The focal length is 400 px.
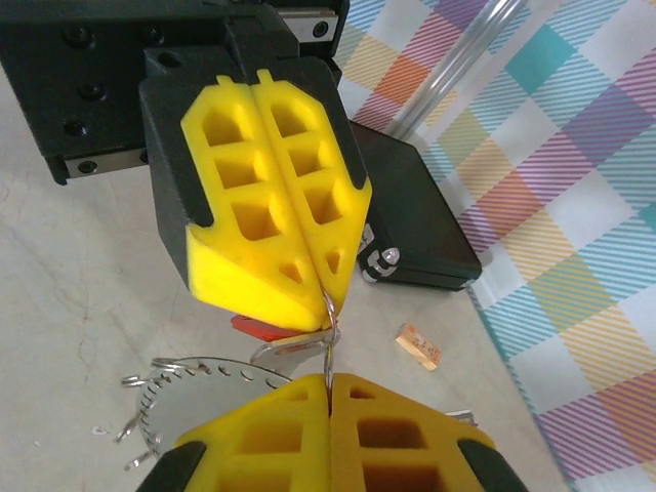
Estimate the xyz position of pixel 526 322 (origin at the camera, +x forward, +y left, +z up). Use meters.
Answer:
(0.628, -0.318, -0.118)

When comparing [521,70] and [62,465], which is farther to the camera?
[521,70]

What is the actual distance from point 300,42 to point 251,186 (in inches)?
2.68

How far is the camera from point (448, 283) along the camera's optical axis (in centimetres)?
60.1

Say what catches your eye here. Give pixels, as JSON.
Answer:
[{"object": "keyring", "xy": [329, 343]}]

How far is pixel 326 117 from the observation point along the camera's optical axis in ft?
0.353

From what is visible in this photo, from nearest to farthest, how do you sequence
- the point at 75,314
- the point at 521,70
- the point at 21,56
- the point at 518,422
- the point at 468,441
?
1. the point at 468,441
2. the point at 21,56
3. the point at 75,314
4. the point at 518,422
5. the point at 521,70

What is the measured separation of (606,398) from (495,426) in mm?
161

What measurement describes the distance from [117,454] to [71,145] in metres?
0.246

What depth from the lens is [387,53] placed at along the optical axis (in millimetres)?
749

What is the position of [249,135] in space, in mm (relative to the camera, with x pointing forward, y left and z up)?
(98, 18, 27)

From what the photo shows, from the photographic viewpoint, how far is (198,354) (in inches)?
13.88

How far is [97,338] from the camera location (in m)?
0.315

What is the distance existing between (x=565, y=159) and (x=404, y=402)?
669 mm

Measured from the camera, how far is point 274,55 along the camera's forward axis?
10.6 centimetres

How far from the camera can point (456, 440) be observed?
63 mm

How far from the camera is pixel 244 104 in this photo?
98 mm

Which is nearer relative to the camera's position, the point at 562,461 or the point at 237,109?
the point at 237,109
